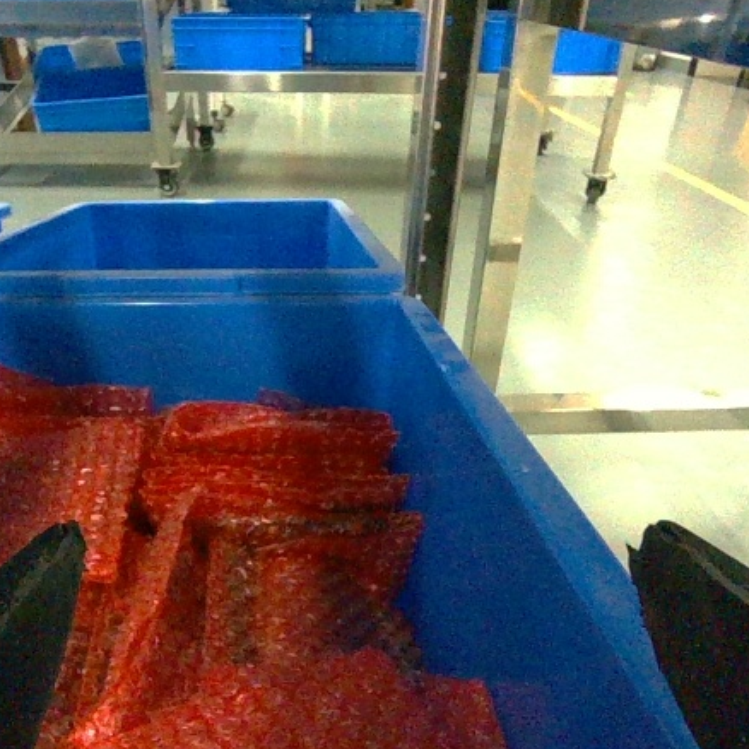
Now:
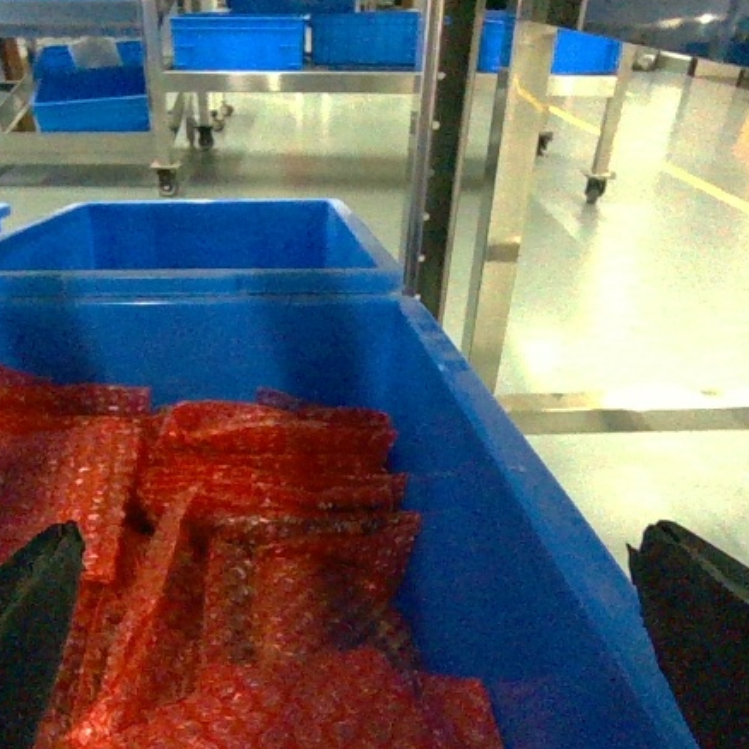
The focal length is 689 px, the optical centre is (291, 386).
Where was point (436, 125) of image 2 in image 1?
[438, 125]
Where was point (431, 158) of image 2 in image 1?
[433, 158]
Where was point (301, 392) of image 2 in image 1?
[303, 393]
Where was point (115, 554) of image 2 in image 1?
[117, 555]
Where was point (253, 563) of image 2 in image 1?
[256, 564]
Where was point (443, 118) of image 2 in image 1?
[445, 118]
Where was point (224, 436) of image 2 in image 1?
[226, 437]
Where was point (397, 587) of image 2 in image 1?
[399, 587]
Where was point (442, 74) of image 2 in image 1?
[443, 74]
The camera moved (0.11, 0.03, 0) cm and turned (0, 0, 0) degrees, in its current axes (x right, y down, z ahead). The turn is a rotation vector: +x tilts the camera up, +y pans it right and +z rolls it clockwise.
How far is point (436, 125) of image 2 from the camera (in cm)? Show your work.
Match in image 1: (438, 125)
Lens distortion: small
Corrected for the turn = (438, 125) rotated by (0, 0, 0) degrees = (438, 125)
Disparity in x = 438 − 436 = 2 px, too small to triangulate
Estimated depth ≈ 68.6 cm
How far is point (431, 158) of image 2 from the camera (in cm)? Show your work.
Match in image 1: (433, 158)
Lens distortion: small
Corrected for the turn = (433, 158) rotated by (0, 0, 0) degrees = (433, 158)
Disparity in x = 433 − 431 = 2 px, too small to triangulate
Estimated depth ≈ 70.2 cm
